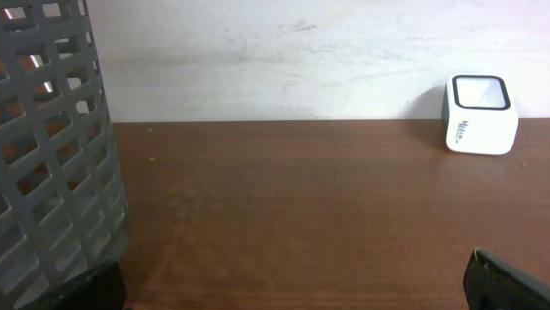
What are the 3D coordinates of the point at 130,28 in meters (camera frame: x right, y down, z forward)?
(-0.265, -0.234, 0.604)

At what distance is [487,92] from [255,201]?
0.392 meters

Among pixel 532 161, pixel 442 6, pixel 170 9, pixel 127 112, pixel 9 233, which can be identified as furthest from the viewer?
pixel 127 112

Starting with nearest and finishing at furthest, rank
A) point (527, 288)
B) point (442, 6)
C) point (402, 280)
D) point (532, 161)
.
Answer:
point (527, 288) → point (402, 280) → point (532, 161) → point (442, 6)

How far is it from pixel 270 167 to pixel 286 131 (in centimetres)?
12.6

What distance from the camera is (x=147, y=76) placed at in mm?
644

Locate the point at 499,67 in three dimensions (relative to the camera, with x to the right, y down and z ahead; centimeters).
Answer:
(38.3, -14.9, 53.0)

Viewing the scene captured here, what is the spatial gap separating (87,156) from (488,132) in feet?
1.632

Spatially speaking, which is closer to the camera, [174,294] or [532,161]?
[174,294]

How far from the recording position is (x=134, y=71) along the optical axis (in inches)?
25.34

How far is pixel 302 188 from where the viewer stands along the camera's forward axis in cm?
42.7

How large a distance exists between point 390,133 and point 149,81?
0.472m

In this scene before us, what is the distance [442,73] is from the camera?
1.805ft

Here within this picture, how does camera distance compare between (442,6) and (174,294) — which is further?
(442,6)

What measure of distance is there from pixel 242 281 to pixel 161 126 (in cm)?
44.3

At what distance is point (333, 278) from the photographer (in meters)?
0.294

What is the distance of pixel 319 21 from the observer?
1.789 ft

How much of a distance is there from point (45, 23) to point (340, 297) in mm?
303

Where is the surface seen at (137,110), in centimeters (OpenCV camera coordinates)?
(-28.7, -9.4, 68.4)

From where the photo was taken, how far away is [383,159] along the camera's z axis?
0.476 meters

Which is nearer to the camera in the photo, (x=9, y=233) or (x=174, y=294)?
(x=9, y=233)

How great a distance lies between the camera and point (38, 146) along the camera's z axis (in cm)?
21.8

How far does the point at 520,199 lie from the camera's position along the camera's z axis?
0.368 m
